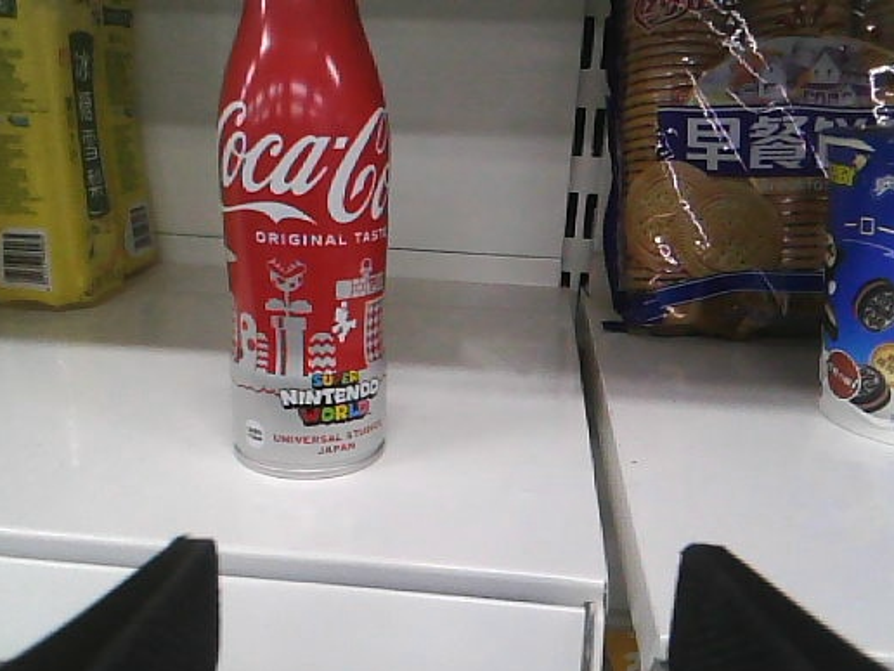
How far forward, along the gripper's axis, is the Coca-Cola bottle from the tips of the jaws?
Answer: 0.151 m
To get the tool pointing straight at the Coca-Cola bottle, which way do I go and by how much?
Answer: left: 0.040 m, then up: 0.059 m
